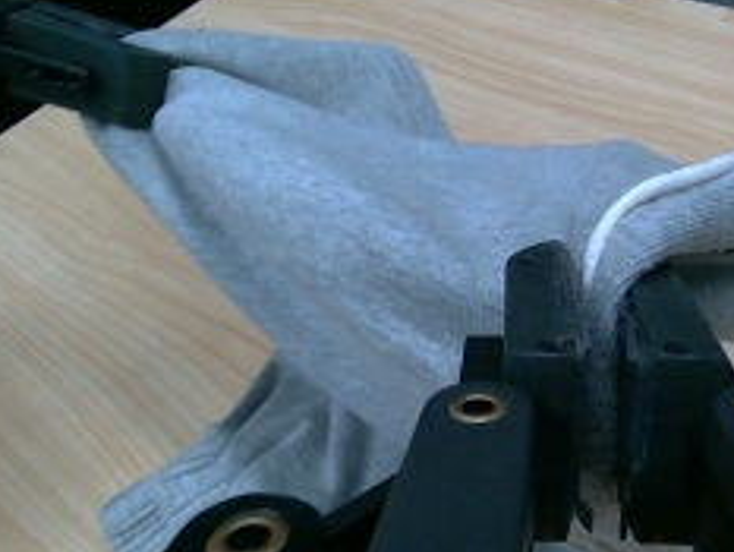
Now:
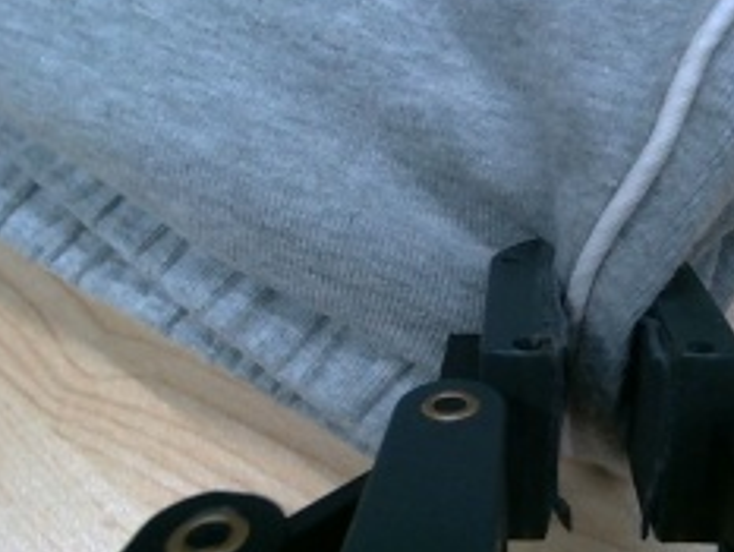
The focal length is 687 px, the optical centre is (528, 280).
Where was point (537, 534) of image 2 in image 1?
on the gripper
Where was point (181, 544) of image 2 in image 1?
on the gripper
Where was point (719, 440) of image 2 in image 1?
on the gripper
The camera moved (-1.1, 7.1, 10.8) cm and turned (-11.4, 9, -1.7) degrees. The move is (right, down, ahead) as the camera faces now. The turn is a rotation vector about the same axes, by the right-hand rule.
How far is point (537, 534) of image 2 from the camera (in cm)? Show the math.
Match in image 1: it moves with the camera, so can't triangulate
Depth ~ 7.9 cm
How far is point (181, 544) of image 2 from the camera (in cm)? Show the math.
Match in image 1: it moves with the camera, so can't triangulate
Depth ~ 5.7 cm
